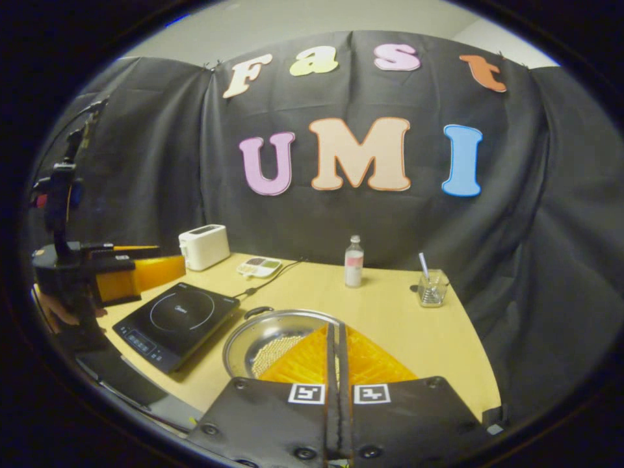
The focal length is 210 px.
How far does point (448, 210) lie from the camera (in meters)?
0.670

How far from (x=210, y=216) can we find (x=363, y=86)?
39.66 inches

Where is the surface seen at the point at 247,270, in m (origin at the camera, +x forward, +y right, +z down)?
(0.760, -0.250, 0.156)

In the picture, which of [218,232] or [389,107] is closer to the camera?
[389,107]

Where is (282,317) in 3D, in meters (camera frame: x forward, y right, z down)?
(0.440, -0.072, 0.215)

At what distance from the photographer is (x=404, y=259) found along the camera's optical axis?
2.559 feet

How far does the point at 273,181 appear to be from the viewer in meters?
0.850

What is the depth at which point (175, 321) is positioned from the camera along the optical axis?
1.298ft

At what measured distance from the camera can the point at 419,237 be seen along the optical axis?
736 mm

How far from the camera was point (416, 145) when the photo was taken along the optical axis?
0.640 meters

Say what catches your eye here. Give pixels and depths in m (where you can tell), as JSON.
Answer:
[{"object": "pot", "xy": [270, 341], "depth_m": 0.409}, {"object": "black cable", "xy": [251, 290]}, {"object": "cooktop", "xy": [179, 322], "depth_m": 0.397}]

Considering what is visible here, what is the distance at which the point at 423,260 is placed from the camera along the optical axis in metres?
0.562

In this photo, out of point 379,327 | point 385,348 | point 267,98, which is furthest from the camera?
point 267,98

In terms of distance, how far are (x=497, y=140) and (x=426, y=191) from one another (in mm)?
449

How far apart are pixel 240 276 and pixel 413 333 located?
0.619 meters

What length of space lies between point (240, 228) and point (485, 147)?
46.06 inches

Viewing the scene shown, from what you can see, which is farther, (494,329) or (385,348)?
(494,329)

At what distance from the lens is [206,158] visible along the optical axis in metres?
0.928
